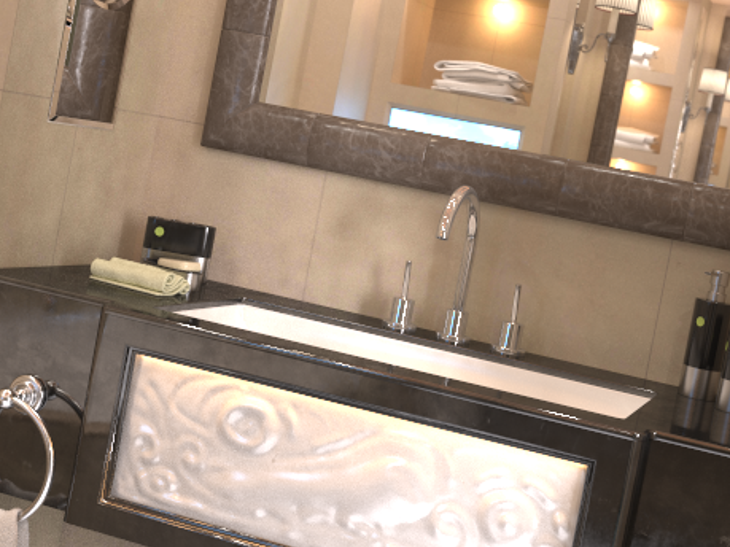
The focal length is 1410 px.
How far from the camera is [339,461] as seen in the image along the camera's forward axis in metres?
2.02

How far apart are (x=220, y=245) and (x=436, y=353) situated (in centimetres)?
51

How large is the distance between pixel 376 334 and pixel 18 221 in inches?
24.3

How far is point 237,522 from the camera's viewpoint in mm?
2074

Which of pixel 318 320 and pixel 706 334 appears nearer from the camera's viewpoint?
pixel 706 334

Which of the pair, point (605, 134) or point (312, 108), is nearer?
point (605, 134)

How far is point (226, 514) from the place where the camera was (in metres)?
2.08

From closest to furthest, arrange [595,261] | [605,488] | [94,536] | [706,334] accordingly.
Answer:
[605,488] < [706,334] < [595,261] < [94,536]

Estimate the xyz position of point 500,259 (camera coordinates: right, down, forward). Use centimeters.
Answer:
(24, -2, 246)

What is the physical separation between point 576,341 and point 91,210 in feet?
2.91

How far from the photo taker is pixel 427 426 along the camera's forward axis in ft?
6.47

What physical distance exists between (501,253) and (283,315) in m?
0.39

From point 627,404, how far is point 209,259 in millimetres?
803

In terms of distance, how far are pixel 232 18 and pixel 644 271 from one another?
880mm

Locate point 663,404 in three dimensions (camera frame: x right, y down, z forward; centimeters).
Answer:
(45, 20, 213)

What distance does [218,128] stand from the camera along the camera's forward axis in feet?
8.54

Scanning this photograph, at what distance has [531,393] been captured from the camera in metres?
2.31

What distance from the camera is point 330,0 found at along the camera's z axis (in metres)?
2.54

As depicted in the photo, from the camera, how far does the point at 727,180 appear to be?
2307 millimetres

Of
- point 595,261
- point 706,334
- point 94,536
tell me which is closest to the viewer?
point 706,334

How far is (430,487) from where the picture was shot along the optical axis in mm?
1974

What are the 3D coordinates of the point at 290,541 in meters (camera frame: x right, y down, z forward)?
(-0.11, 0.38, 2.05)

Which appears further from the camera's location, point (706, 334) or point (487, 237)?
point (487, 237)
